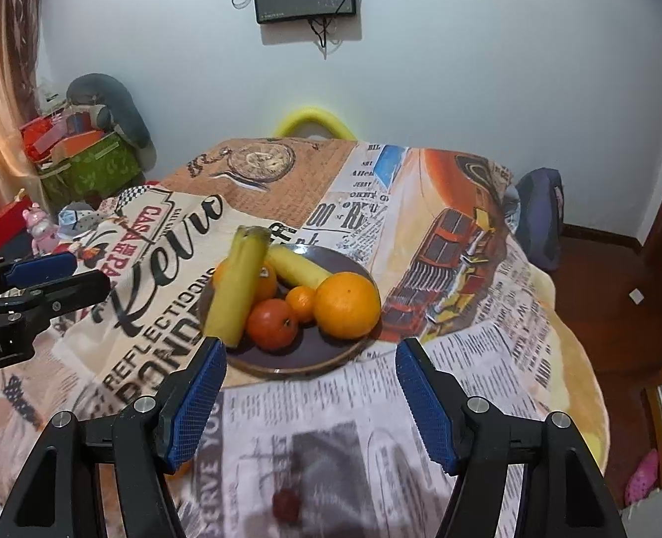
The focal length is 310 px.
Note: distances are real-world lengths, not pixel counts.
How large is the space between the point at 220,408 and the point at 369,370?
0.456 feet

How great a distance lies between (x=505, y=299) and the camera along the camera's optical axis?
12.50 inches

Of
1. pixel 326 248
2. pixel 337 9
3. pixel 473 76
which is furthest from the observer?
pixel 473 76

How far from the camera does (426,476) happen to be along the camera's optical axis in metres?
0.193

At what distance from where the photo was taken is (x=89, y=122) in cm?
104.9

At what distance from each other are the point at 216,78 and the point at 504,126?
130.2 centimetres

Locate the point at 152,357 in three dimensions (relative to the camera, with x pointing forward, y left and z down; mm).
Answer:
(276, 188, 95)

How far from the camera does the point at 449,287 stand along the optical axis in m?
0.336

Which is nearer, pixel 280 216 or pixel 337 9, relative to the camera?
pixel 280 216

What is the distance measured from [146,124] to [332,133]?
993 mm

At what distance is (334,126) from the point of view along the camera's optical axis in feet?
3.982

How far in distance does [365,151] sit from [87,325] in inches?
22.13

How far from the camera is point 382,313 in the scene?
31.9 centimetres

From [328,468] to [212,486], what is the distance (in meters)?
0.093

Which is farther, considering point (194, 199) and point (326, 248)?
point (194, 199)

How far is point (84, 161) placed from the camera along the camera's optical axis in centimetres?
102.8

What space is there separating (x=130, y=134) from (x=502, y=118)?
1770 mm

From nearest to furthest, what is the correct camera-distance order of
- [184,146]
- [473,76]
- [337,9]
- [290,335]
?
[290,335] → [337,9] → [473,76] → [184,146]

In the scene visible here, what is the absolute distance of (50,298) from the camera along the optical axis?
0.102 meters

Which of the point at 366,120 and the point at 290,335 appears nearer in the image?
the point at 290,335

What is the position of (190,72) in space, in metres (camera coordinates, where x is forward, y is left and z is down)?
(1.102, 0.632, -0.916)

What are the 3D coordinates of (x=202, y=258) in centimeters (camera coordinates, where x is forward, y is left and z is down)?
(40.0, 17.7, -1.4)

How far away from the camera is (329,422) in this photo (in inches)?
9.21
